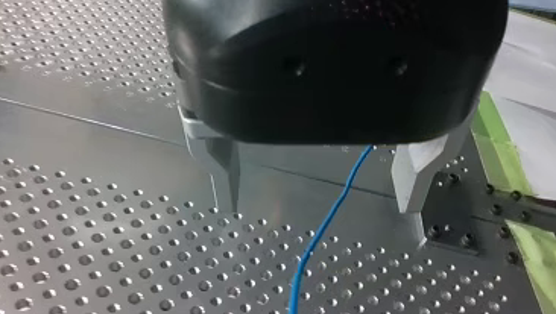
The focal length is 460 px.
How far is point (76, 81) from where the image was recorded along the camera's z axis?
0.454 metres

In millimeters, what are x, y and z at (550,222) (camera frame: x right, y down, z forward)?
(269, 65, 451)

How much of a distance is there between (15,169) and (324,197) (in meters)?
0.246

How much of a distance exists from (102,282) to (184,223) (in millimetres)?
75

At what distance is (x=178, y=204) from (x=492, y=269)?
26.6cm

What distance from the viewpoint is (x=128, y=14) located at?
0.579 metres

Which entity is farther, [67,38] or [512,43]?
[512,43]

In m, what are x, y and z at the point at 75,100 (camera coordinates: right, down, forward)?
(-0.186, -0.051, 0.430)

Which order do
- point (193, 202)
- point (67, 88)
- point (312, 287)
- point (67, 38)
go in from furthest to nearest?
1. point (67, 38)
2. point (67, 88)
3. point (193, 202)
4. point (312, 287)

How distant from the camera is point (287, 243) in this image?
35.5 cm

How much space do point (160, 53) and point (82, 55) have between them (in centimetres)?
8.0

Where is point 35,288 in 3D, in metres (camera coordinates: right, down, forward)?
(-0.149, 0.081, 0.283)

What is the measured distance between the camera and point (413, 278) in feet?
1.168

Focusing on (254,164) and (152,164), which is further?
(254,164)

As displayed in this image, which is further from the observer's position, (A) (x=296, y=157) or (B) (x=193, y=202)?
(A) (x=296, y=157)

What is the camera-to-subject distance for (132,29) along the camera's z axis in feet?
1.817

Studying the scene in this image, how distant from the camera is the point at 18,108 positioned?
0.405 meters

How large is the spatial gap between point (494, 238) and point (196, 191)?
26.9cm

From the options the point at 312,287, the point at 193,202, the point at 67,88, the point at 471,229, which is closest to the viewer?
the point at 312,287

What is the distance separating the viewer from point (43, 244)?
30.8 cm

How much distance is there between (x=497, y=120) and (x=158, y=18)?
0.444m

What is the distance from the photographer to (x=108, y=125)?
1.361ft

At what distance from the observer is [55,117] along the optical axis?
406mm
